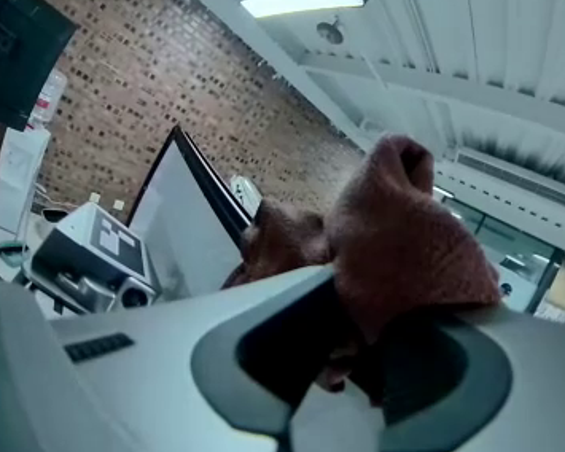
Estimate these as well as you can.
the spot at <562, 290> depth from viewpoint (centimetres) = 246.2
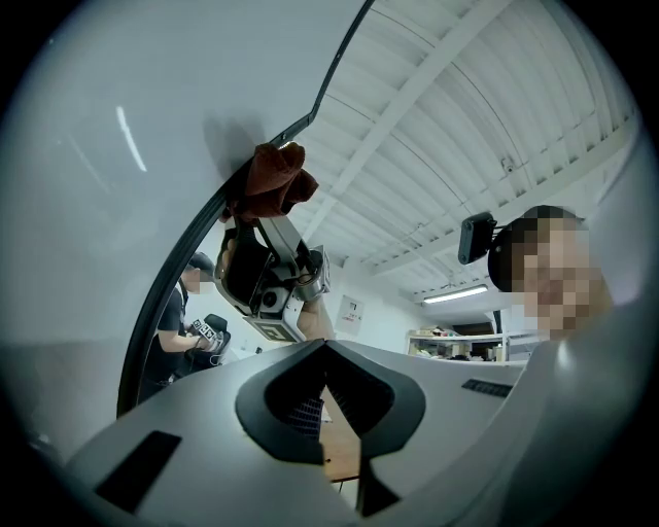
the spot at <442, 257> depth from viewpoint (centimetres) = 204.4
